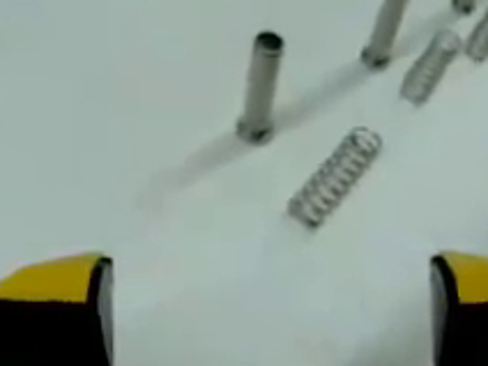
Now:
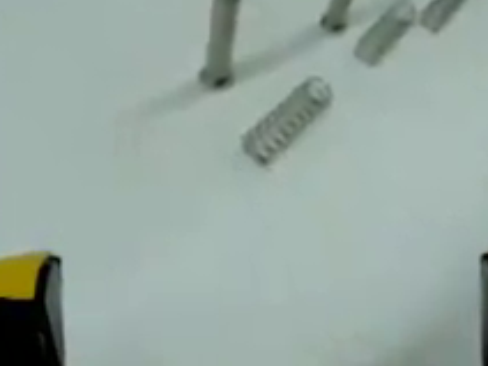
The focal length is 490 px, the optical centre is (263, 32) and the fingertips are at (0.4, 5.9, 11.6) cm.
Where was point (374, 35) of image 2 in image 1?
[420, 70]
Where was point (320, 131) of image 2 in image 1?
[371, 184]
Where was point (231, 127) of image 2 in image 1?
[276, 190]
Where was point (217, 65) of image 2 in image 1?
[255, 117]
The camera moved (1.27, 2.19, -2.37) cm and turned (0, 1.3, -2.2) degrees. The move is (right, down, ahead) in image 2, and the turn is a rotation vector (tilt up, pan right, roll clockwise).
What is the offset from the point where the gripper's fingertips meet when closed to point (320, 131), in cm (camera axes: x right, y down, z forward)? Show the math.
Same point in image 1: (371, 184)
Lens distortion: too large to triangulate
Depth ~ 23.0 cm
Right of the camera = (x - centre x) * depth / focal length = (320 - 263) * 23.0 / 490 = 2.7 cm
Down from the camera = (y - centre y) * depth / focal length = (131 - 32) * 23.0 / 490 = 4.6 cm
From the fingertips = (right, down, depth) - fingertips = (2.7, 4.6, 23.0) - (0.4, 5.9, 11.6) = (2.3, -1.3, 11.4) cm
Between the fingers? no
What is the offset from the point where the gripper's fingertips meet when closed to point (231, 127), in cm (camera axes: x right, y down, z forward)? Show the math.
Same point in image 1: (276, 190)
Lens distortion: small
With the camera's turn undone = (276, 190) rotated by (0, -1.3, 2.2) degrees = (259, 190)
Parallax in y = 190 - 127 = 63 px
Pixels from centre = 190 - 32 = 158 px
Depth = (focal length * move down - pixels from centre * move ahead) / parallax = (490 * 2.19 - 158 * (-2.37)) / 63 = (1073.1 - (-374.46)) / 63 = 1447.56 / 63 = 23.0 cm
Right of the camera = (x - centre x) * depth / focal length = (231 - 263) * 23.0 / 490 = -1.5 cm
Down from the camera = (y - centre y) * depth / focal length = (127 - 32) * 23.0 / 490 = 4.5 cm
From the fingertips = (right, down, depth) - fingertips = (-1.5, 4.5, 23.0) - (0.4, 5.9, 11.6) = (-1.9, -1.4, 11.4) cm
Between the fingers? no
